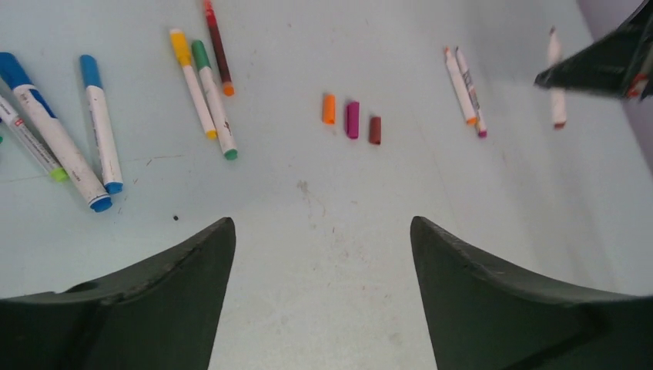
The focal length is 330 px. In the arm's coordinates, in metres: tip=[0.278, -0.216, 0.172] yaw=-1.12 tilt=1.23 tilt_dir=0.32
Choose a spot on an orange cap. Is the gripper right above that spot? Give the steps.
Orange cap: at (329, 99)
Where the gripper would land: (261, 260)
Gap right in the picture ≈ 0.060 m
Gap up in the picture ≈ 0.168 m
Picture right, in the arm's axes = (cos(yaw), sin(yaw)) = (cos(-1.12), sin(-1.12)) = (0.436, -0.900)
Picture up, in the arm's axes = (-sin(yaw), cos(yaw)) = (0.900, 0.436)
Move = gap right * picture right + gap up * picture up = 0.060 * (0.436, -0.900) + 0.168 * (0.900, 0.436) = (0.177, 0.019) m
Goal = tip + move = (0.278, -0.216) + (0.177, 0.019) = (0.455, -0.197) m
Distance to move = sqrt(0.177^2 + 0.019^2) = 0.178 m
Lined up (within 0.02 m)? 0.178 >= 0.02, so no
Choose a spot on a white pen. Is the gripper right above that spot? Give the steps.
White pen: at (112, 175)
Where the gripper would land: (261, 260)
Gap right in the picture ≈ -0.124 m
Gap up in the picture ≈ 0.060 m
Picture right, in the arm's axes = (cos(yaw), sin(yaw)) = (cos(-1.12), sin(-1.12)) = (0.436, -0.900)
Picture up, in the arm's axes = (-sin(yaw), cos(yaw)) = (0.900, 0.436)
Move = gap right * picture right + gap up * picture up = -0.124 * (0.436, -0.900) + 0.060 * (0.900, 0.436) = (0.000, 0.138) m
Goal = tip + move = (0.278, -0.216) + (0.000, 0.138) = (0.278, -0.078) m
Distance to move = sqrt(0.000^2 + 0.138^2) = 0.138 m
Lined up (within 0.02 m)? 0.138 >= 0.02, so no
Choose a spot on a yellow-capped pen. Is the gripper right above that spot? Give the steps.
Yellow-capped pen: at (178, 38)
Where the gripper would land: (261, 260)
Gap right in the picture ≈ -0.094 m
Gap up in the picture ≈ 0.199 m
Picture right, in the arm's axes = (cos(yaw), sin(yaw)) = (cos(-1.12), sin(-1.12)) = (0.436, -0.900)
Picture up, in the arm's axes = (-sin(yaw), cos(yaw)) = (0.900, 0.436)
Move = gap right * picture right + gap up * picture up = -0.094 * (0.436, -0.900) + 0.199 * (0.900, 0.436) = (0.138, 0.171) m
Goal = tip + move = (0.278, -0.216) + (0.138, 0.171) = (0.416, -0.045) m
Distance to move = sqrt(0.138^2 + 0.171^2) = 0.220 m
Lined up (within 0.02 m)? 0.220 >= 0.02, so no
